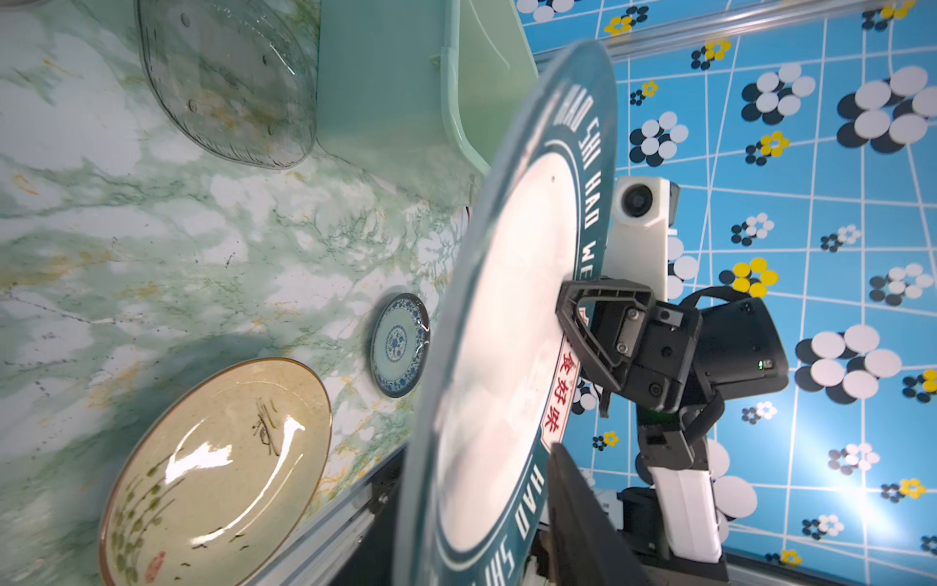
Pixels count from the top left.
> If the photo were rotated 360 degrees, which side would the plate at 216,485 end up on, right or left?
left
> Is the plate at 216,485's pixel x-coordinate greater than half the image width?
no
